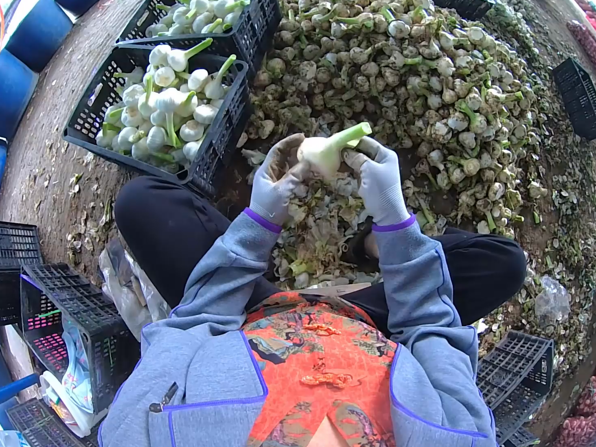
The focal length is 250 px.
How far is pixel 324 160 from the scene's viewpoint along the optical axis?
0.35m

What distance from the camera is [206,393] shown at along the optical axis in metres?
0.17

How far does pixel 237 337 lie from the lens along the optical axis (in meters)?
0.25

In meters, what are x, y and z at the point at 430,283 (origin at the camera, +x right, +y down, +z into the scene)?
(0.192, 0.086, 0.319)

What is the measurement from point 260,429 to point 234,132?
680mm

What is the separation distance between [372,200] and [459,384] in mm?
262

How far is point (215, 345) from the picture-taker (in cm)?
23.6

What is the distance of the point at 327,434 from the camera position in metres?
0.15

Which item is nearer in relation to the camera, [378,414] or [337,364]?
[378,414]

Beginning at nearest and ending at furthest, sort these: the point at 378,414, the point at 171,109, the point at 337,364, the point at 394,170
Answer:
the point at 378,414, the point at 337,364, the point at 394,170, the point at 171,109

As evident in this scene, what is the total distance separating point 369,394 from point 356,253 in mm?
537

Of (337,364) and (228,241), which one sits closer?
(337,364)

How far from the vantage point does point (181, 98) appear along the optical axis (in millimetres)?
438

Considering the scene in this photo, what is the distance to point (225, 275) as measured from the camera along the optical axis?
0.35m

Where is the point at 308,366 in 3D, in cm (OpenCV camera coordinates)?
(1.1, 14.8, 23.0)

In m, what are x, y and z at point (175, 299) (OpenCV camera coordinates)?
(-0.217, 0.134, 0.392)

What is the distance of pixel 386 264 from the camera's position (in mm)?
356

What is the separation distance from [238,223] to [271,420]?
10.29 inches

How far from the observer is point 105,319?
1.704 ft

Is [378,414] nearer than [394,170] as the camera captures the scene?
Yes

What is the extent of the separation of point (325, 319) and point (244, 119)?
0.60 m

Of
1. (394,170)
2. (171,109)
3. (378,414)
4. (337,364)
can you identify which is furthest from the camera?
(171,109)

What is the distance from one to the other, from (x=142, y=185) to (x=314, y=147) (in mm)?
275
